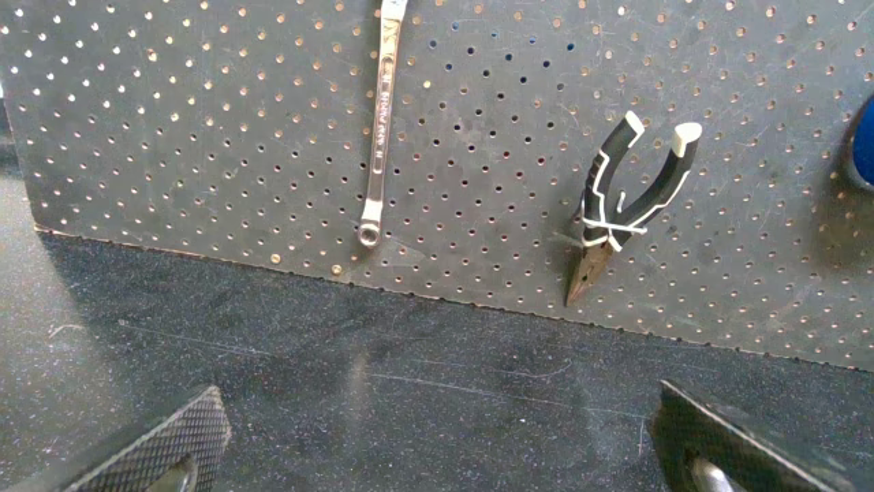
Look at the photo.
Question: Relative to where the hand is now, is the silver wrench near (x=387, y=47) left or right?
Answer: Left.

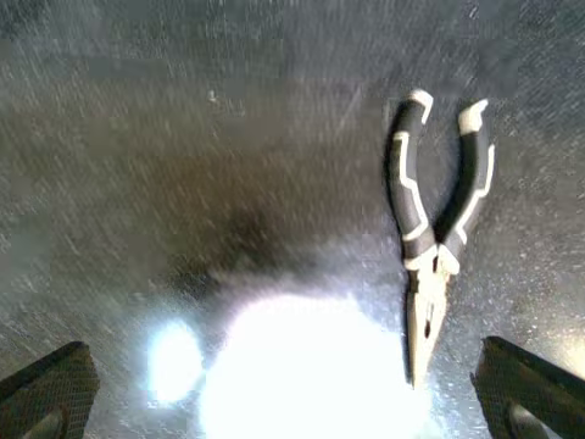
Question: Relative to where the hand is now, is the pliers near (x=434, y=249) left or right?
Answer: Right.

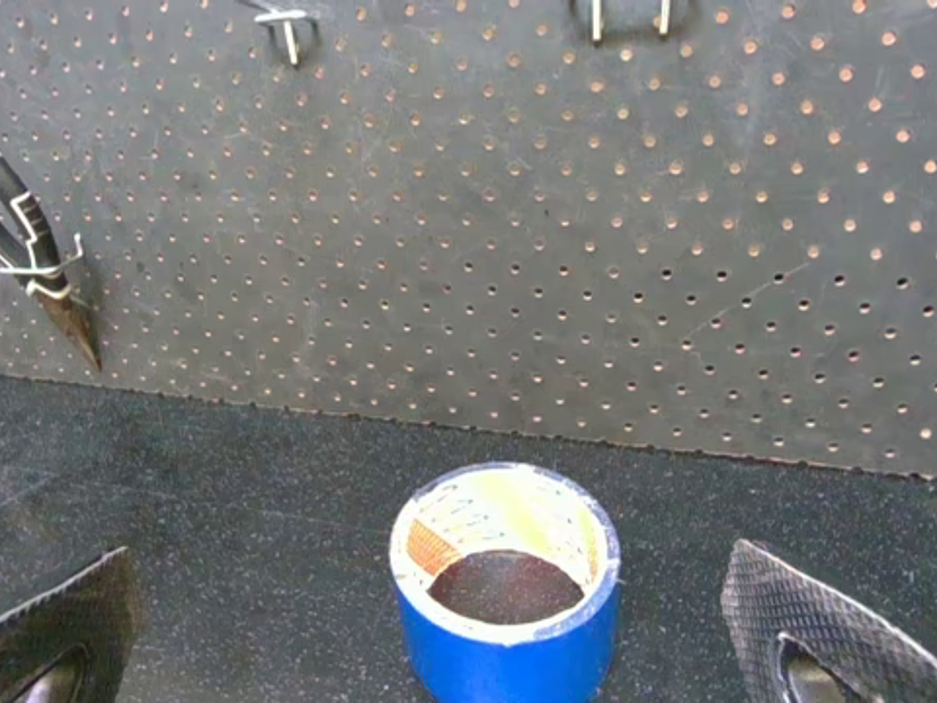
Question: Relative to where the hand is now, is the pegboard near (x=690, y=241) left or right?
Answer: Right.

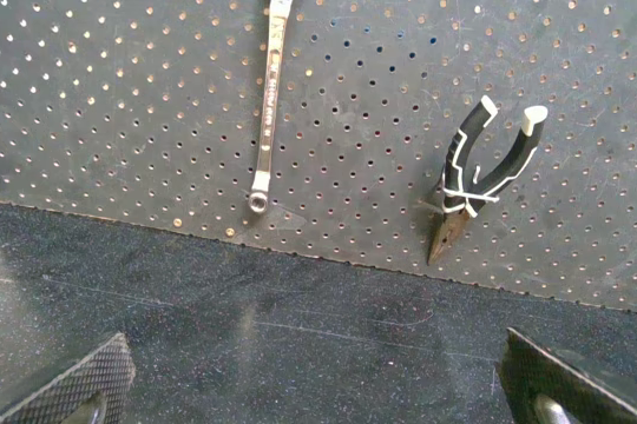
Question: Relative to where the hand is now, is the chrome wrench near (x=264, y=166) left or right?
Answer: Left.

